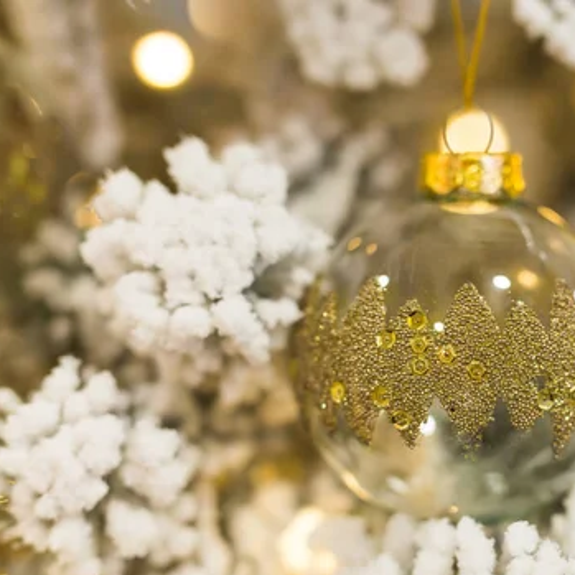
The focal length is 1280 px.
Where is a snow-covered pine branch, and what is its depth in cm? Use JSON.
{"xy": [203, 261], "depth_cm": 29.5}
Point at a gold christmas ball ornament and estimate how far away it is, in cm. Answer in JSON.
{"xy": [462, 346], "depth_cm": 29.6}
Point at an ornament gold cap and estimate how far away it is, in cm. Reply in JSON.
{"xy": [472, 177], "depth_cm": 31.9}
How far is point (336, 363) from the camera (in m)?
0.304
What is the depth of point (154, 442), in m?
0.304
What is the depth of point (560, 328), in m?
0.303
